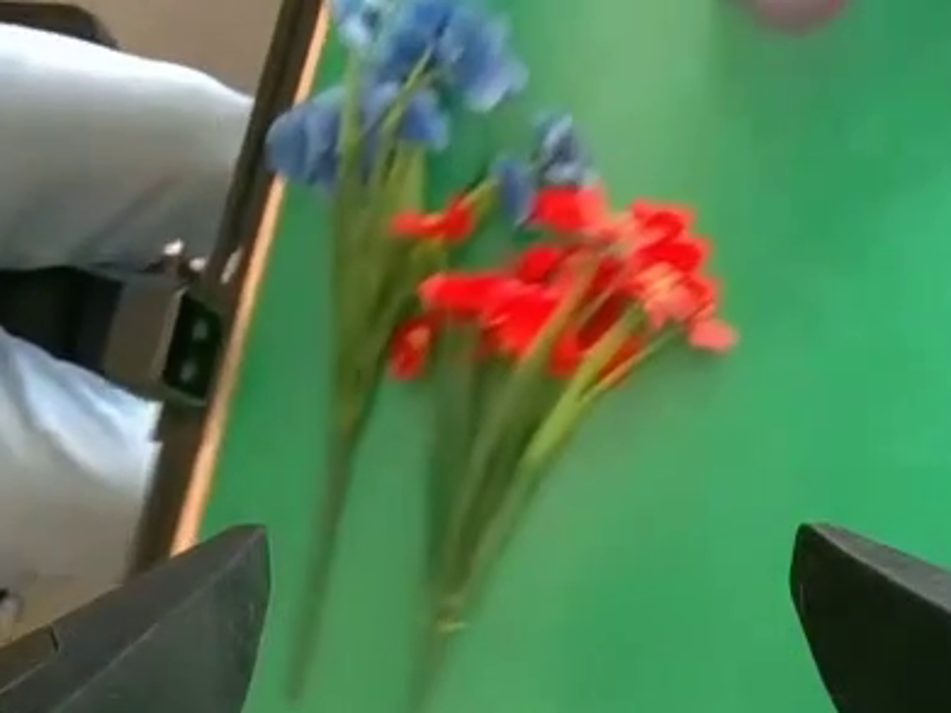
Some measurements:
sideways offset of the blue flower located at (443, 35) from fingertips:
Left: 24 mm.
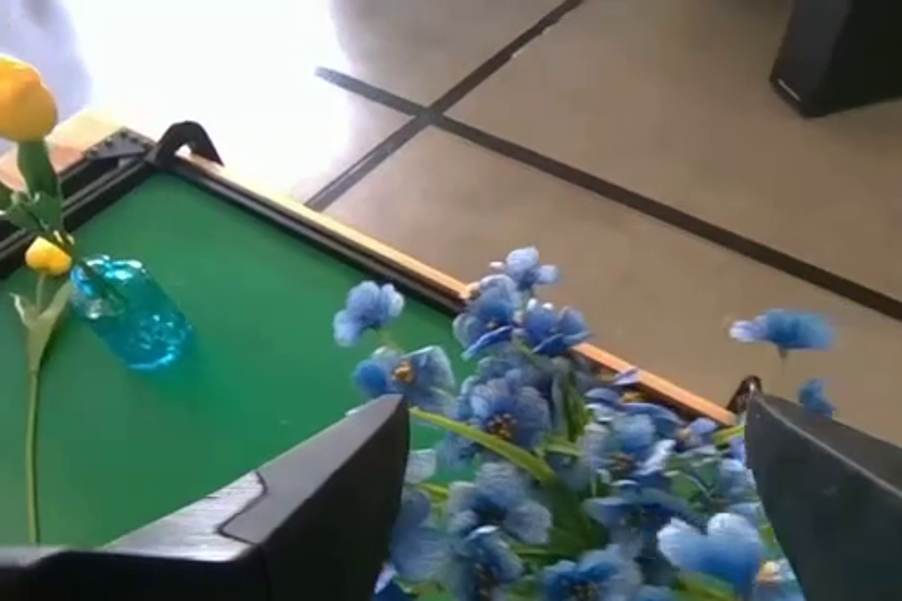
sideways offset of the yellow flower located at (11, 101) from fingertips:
Left: 265 mm.
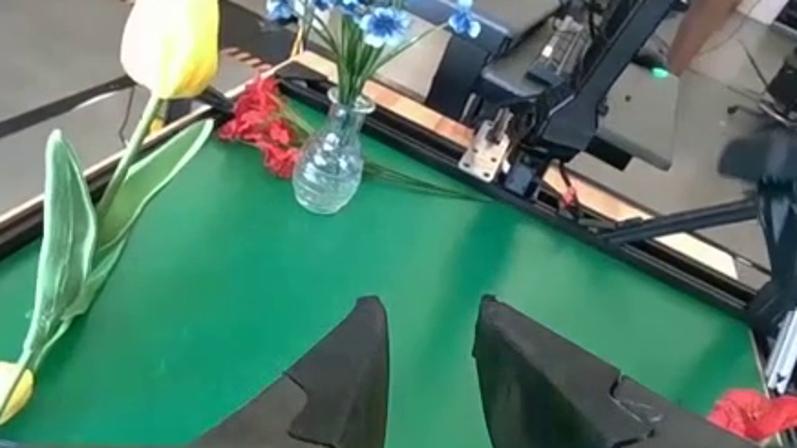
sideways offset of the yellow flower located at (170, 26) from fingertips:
Left: 83 mm.
